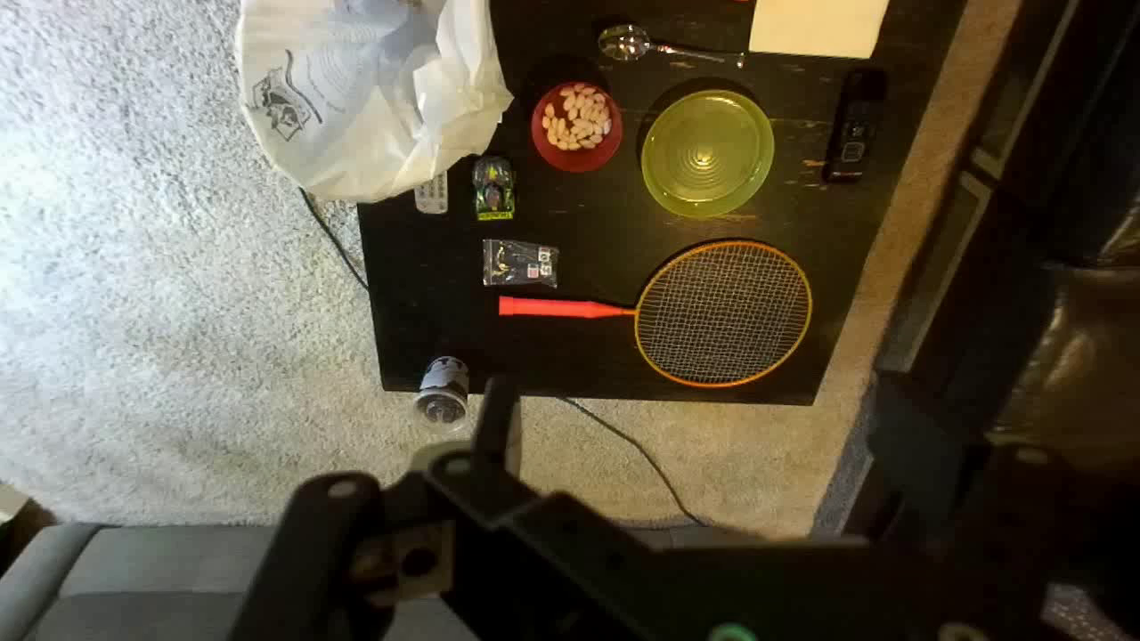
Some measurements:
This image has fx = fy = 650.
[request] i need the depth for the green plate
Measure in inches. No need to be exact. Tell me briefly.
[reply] Depth: 36 inches.
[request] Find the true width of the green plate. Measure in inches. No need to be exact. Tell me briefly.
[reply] Around 7 inches, I'd say.
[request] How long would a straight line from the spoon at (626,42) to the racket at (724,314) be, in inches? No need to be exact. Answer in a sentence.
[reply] They're about 18 inches apart.
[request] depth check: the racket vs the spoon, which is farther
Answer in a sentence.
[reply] That would be the racket.
